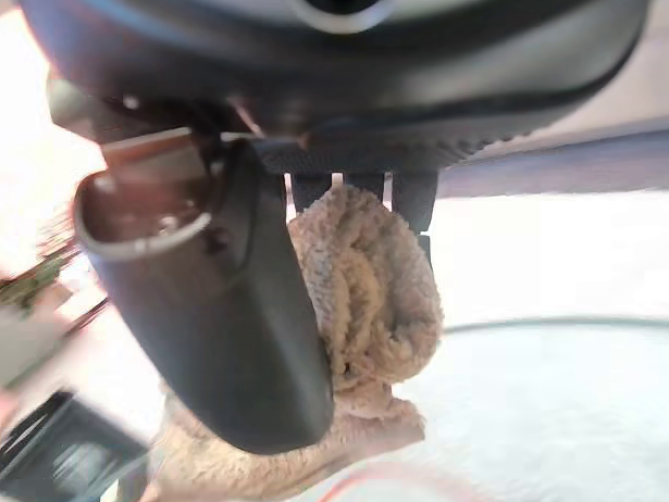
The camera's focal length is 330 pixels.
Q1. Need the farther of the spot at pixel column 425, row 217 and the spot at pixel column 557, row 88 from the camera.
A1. the spot at pixel column 425, row 217

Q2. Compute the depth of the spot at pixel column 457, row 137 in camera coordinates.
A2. 65 mm

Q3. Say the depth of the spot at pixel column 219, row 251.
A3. 57 mm

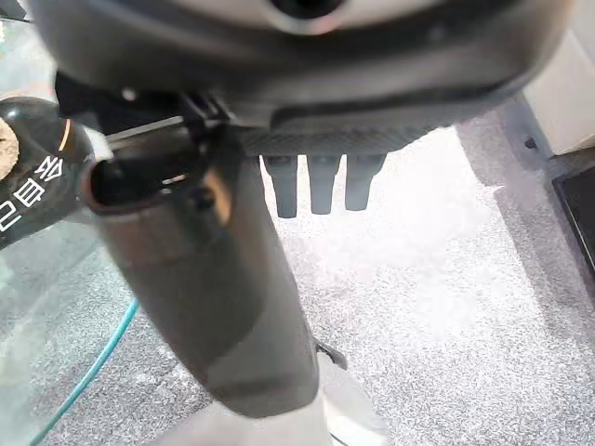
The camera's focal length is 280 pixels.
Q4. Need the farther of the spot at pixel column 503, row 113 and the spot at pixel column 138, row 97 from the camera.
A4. the spot at pixel column 503, row 113

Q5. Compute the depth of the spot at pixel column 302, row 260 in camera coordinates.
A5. 594 mm

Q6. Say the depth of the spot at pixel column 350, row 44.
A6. 44 mm

